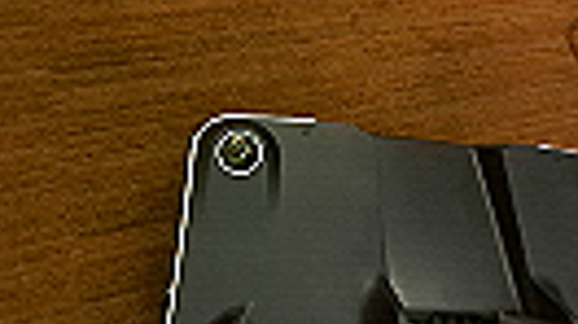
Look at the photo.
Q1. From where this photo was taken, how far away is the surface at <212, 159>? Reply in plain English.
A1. In this image, the depth of the surface at <212, 159> is roughly 457 mm.

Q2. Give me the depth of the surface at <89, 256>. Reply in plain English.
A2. From where the picture was taken, the surface at <89, 256> is about 682 mm away.

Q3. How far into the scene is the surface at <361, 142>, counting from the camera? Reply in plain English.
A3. The camera's distance to the surface at <361, 142> comes out to 498 mm.

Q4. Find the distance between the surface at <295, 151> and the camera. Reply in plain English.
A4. Seen from the camera, the surface at <295, 151> lies at a depth of 478 mm.

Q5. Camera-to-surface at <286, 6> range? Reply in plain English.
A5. From the lens, the surface at <286, 6> is about 857 mm away.

